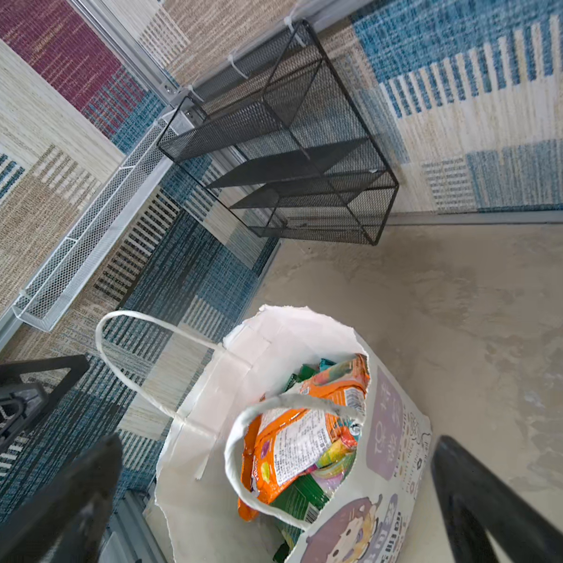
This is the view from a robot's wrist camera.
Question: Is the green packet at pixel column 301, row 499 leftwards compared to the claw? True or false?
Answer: False.

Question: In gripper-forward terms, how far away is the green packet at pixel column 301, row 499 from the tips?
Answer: The green packet at pixel column 301, row 499: 11.3 centimeters.

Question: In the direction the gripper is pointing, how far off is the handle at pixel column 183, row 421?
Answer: 17.1 centimeters forward.

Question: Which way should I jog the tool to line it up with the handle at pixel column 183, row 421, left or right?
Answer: It's left for the handle at pixel column 183, row 421.

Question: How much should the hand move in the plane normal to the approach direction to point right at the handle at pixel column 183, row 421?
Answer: Shift 9.4 centimeters left and 18.5 centimeters down.

